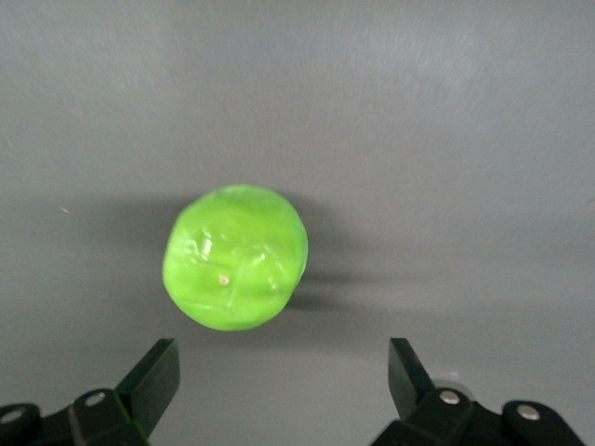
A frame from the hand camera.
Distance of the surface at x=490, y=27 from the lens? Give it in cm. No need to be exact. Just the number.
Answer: 20
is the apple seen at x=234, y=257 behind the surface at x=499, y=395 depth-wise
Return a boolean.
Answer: False
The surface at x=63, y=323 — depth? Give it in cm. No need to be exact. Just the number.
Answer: 25
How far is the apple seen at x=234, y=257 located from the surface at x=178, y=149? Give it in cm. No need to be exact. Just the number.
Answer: 10
